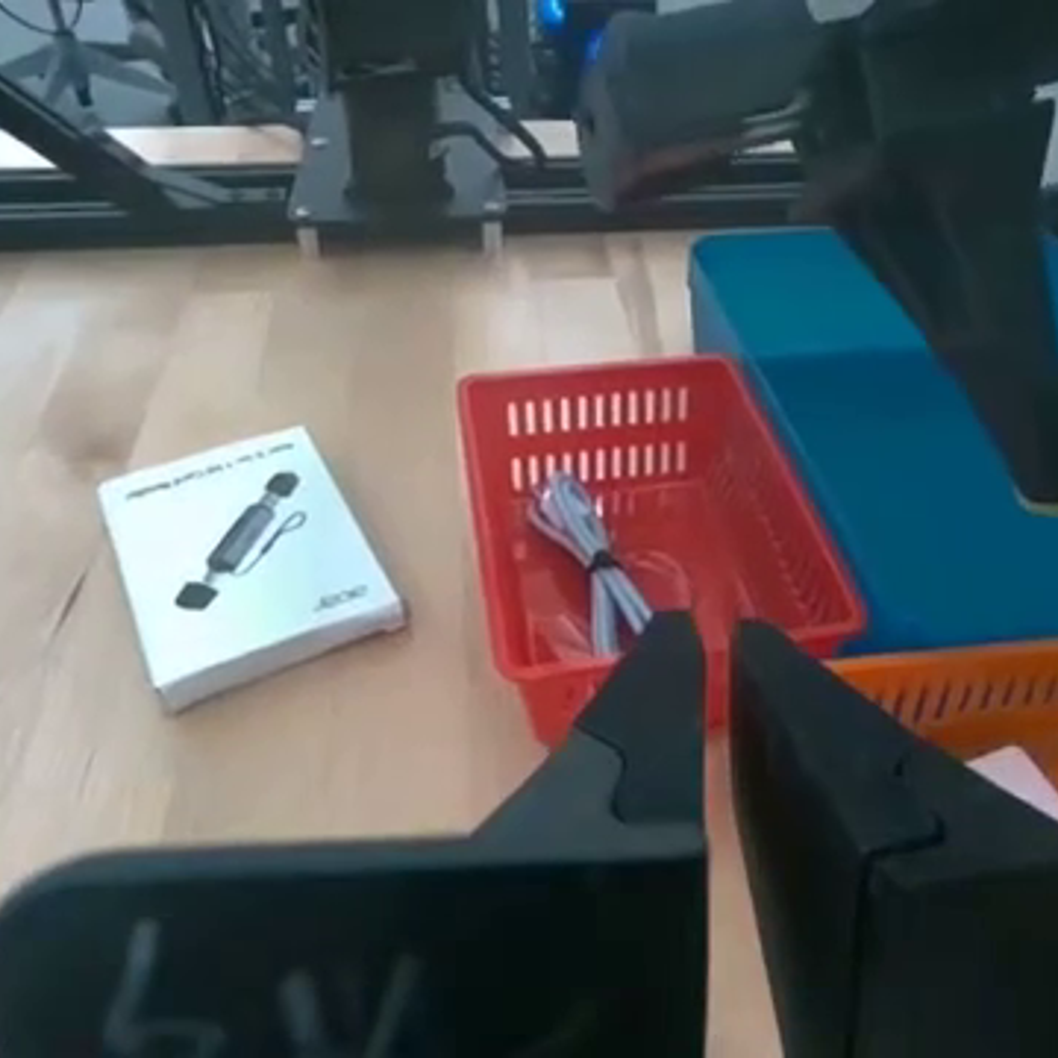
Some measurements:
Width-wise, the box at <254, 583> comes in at 8.3 centimeters.
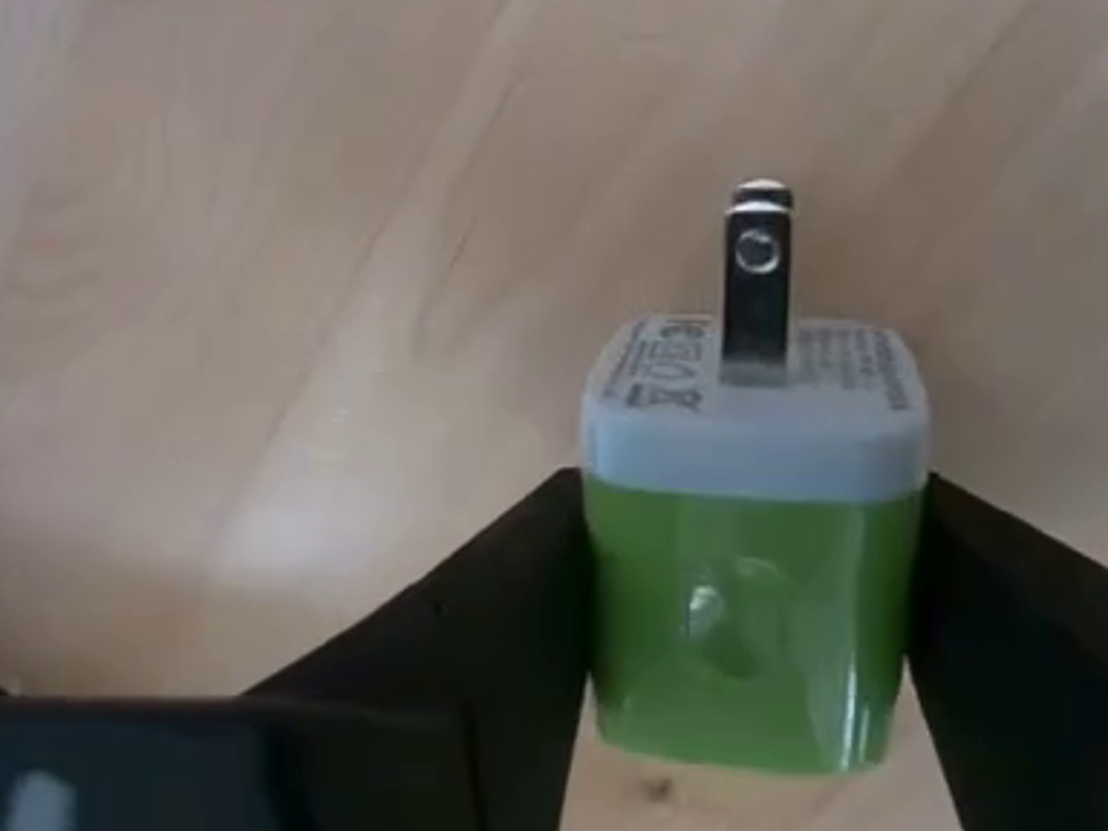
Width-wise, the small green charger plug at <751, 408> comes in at 3.0 centimeters.
